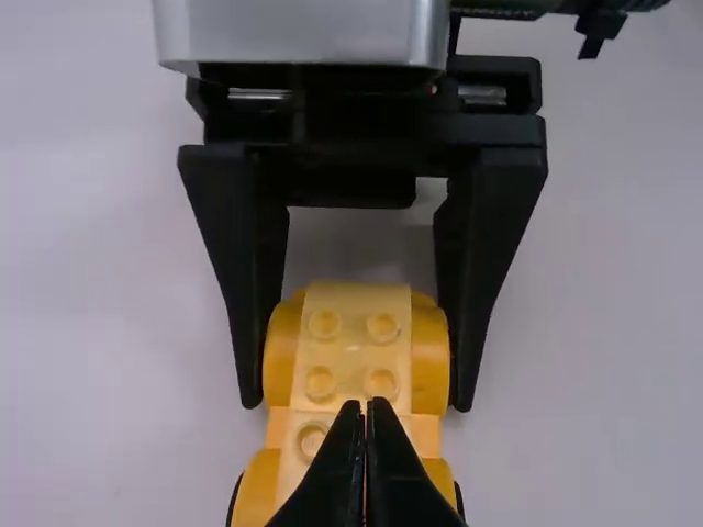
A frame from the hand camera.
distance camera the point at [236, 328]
4.9in.
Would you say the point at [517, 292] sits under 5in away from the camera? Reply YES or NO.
NO.
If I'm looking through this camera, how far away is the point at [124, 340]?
6.7in.
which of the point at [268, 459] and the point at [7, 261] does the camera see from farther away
The point at [7, 261].
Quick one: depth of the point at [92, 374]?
6.4in.
